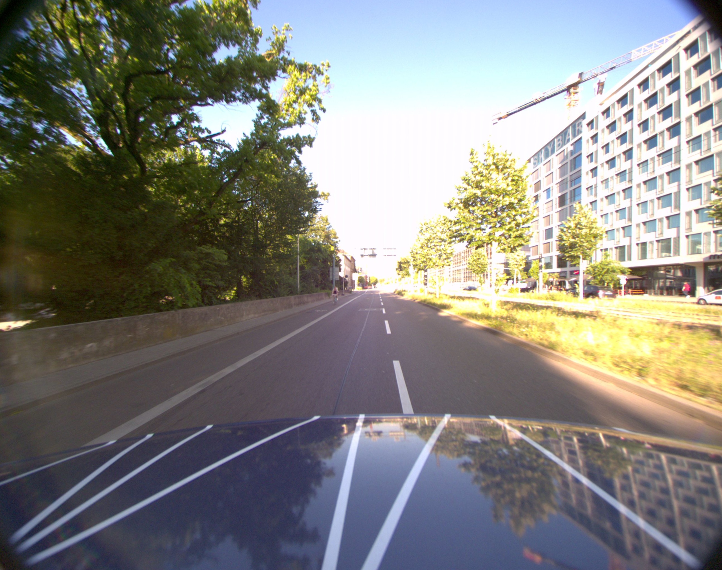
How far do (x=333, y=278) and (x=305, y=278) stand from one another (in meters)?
9.47

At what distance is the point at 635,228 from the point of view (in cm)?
3621

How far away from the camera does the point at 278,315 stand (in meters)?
13.9

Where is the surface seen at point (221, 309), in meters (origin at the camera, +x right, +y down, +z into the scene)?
(-5.14, 0.78, 9.25)

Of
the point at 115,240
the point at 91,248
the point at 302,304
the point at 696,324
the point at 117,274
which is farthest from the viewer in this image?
the point at 302,304

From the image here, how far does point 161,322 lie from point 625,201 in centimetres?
5600

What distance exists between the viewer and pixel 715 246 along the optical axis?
27833 millimetres

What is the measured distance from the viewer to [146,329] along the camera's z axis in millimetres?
6201

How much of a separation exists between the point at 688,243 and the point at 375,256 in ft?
125

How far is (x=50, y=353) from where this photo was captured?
4389 mm

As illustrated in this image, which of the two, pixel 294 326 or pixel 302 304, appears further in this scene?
pixel 302 304

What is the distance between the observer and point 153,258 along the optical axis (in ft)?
24.9

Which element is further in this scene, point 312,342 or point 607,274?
point 607,274

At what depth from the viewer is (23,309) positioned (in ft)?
17.2

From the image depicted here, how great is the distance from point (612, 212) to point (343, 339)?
53088 mm

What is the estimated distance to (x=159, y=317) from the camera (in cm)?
690

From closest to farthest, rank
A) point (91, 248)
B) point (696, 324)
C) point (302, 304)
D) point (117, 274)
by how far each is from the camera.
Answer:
1. point (91, 248)
2. point (117, 274)
3. point (696, 324)
4. point (302, 304)

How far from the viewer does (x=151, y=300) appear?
749 cm

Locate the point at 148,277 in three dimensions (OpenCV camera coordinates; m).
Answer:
(-6.26, -0.29, 7.42)

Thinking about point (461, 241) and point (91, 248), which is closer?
point (91, 248)

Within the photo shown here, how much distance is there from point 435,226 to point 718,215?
13.7 m

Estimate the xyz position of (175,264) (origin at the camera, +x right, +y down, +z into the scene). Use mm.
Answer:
(-5967, -737, 8085)

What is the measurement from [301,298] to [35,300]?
44.1 feet
